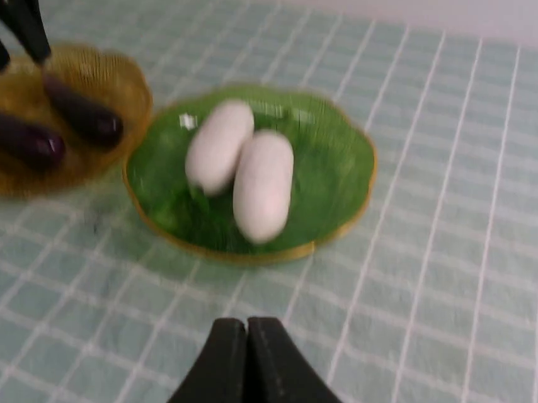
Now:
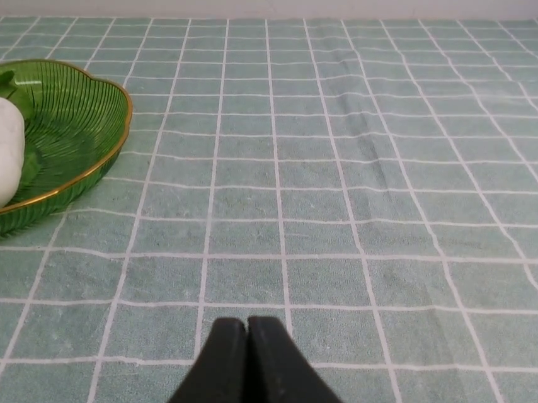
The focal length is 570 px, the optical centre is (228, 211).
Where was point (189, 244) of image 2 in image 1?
[399, 308]
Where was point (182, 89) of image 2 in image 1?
[420, 129]
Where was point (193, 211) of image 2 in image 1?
[407, 277]
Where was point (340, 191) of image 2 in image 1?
[536, 292]
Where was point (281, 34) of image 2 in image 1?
[530, 74]
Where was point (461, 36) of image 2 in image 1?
out of view
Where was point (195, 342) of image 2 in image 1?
[390, 396]
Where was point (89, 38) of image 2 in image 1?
[348, 48]
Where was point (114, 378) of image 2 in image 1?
out of view
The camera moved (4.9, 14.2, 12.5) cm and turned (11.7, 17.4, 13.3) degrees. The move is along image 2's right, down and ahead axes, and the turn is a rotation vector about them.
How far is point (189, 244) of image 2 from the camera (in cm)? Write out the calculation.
In image 1: (399, 308)
Lens distortion: small
With the camera's turn undone = (399, 308) rotated by (-11.7, -17.4, -13.3) degrees = (257, 402)
Disparity in y = 402 - 244 = 158 px
Pixels from centre = 402 - 211 = 191 px
Depth = (focal length * move down - pixels from centre * move ahead) / disparity = (570 * 14.2 - 191 * 12.5) / 158 = (8094 - 2387.5) / 158 = 5706.5 / 158 = 36.1 cm
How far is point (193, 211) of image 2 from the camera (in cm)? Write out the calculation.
In image 1: (407, 277)
Lens distortion: small
With the camera's turn undone = (407, 277) rotated by (-11.7, -17.4, -13.3) degrees = (256, 369)
Disparity in y = 369 - 211 = 158 px
Pixels from centre = 369 - 211 = 158 px
Depth = (focal length * move down - pixels from centre * move ahead) / disparity = (570 * 14.2 - 158 * 12.5) / 158 = (8094 - 1975) / 158 = 6119 / 158 = 38.7 cm
